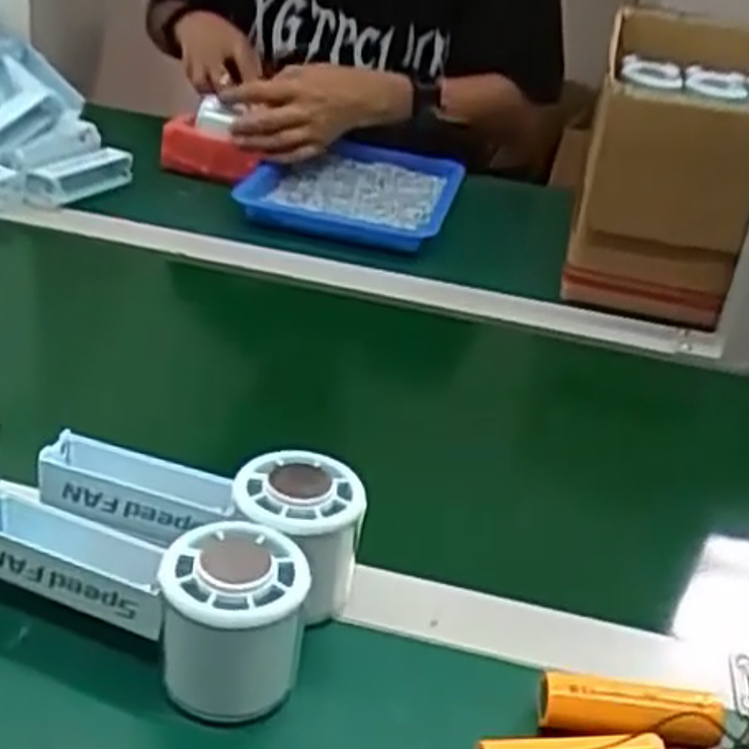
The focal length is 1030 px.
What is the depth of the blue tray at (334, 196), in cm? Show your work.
Opposite edges: (234, 186), (443, 223)
Actual size ≈ 19.7 cm
Apparent size = √((443 - 234)² + (223 - 186)²) = 212 px
Distance from the camera = focal length · actual size / apparent size = 1030 · 19.7 / 212 = 95.7 cm
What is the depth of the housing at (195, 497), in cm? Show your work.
Opposite edges: (45, 446), (351, 587)
Actual size ≈ 15.7 cm
Apparent size = √((351 - 45)² + (587 - 446)²) = 337 px
Distance from the camera = focal length · actual size / apparent size = 1030 · 15.7 / 337 = 48.0 cm
